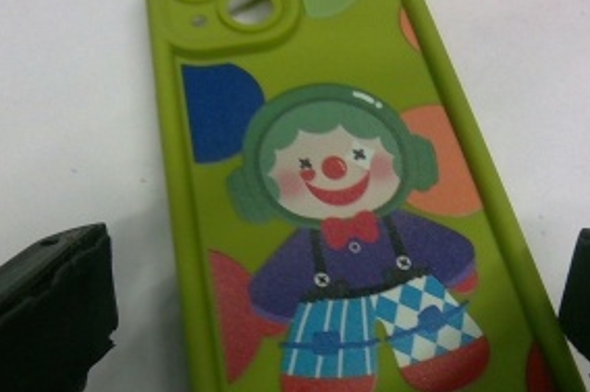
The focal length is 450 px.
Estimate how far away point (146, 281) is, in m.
0.106
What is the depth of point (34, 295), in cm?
6.4
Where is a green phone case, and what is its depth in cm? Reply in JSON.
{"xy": [381, 361], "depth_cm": 9.0}
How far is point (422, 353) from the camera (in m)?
0.090
